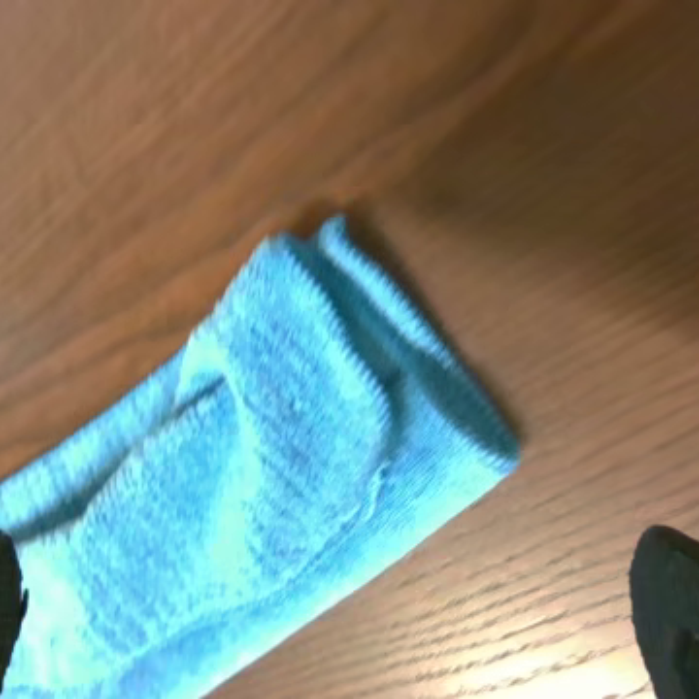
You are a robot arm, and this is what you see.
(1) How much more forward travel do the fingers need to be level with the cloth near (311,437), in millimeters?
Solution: 87
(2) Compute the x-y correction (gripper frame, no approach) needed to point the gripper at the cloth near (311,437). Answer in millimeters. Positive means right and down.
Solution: -2, 31
